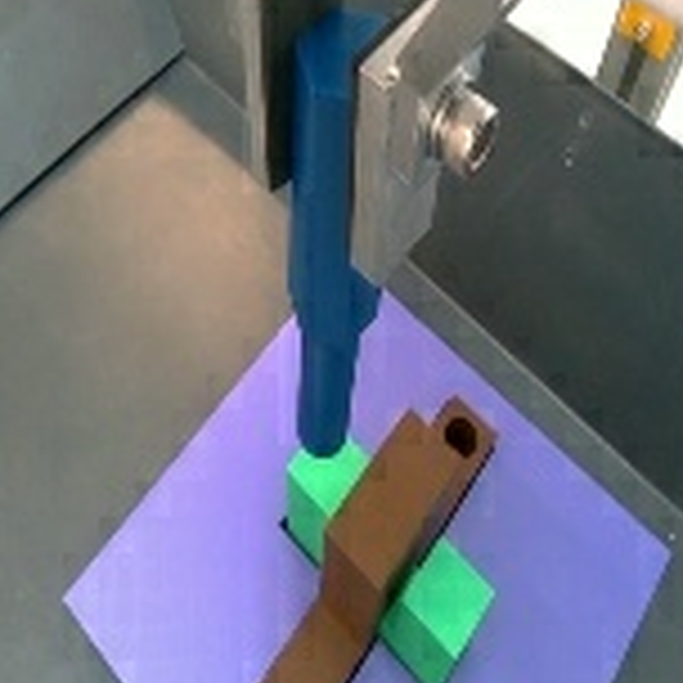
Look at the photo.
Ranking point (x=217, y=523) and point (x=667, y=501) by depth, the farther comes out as point (x=667, y=501).
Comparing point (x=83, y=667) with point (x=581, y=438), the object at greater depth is point (x=581, y=438).
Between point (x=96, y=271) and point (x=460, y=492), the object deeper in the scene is point (x=96, y=271).
